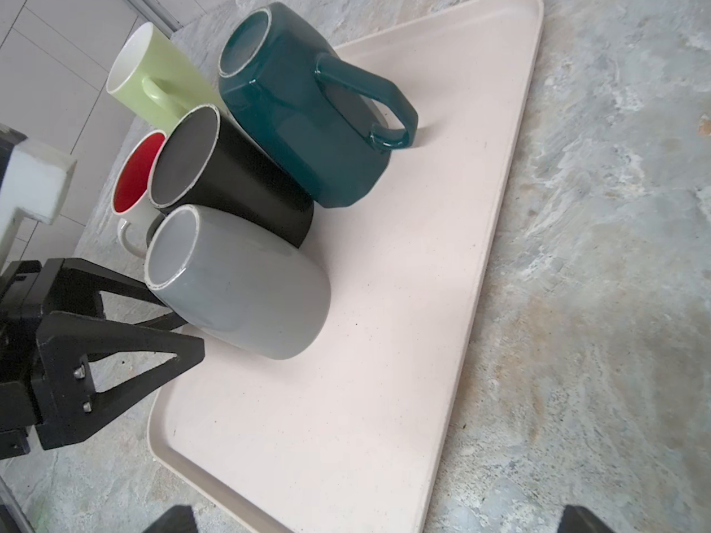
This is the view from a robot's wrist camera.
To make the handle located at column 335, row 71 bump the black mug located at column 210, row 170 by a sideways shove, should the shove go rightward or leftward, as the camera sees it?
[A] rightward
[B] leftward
B
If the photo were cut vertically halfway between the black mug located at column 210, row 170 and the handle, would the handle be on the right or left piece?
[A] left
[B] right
B
